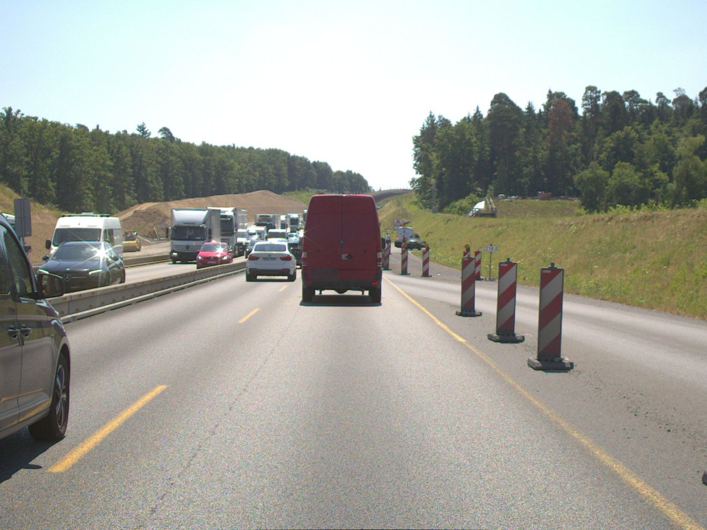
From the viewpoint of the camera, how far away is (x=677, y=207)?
69.6 meters

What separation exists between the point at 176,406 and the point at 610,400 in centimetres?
415

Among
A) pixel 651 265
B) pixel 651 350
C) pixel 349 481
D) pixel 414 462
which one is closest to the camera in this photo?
pixel 349 481

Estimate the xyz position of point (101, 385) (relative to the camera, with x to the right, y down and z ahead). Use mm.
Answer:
(-2556, 1214, 15400)

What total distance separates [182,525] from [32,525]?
784mm

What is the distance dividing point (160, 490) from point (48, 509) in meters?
0.87

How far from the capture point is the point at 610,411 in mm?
13494

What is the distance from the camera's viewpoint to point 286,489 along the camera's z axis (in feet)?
30.7

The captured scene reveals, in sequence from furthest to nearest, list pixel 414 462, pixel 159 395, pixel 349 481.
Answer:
pixel 159 395 > pixel 414 462 > pixel 349 481

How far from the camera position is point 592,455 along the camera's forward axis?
421 inches

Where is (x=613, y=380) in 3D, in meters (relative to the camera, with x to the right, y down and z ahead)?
(2.89, 1.27, 16.76)

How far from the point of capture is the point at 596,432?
12059 mm

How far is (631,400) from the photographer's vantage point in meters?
14.5

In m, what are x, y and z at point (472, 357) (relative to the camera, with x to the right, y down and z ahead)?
(1.54, 1.18, 19.53)

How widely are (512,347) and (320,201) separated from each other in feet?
49.3

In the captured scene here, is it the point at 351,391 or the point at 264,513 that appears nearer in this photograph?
the point at 264,513

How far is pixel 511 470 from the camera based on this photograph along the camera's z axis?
33.2 ft

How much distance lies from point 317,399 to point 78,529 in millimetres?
6383

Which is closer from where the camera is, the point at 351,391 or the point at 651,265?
the point at 351,391

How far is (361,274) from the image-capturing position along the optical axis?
35577 millimetres

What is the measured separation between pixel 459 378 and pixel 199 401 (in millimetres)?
3566

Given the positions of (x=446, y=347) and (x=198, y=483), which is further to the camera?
(x=446, y=347)

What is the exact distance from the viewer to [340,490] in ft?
30.1
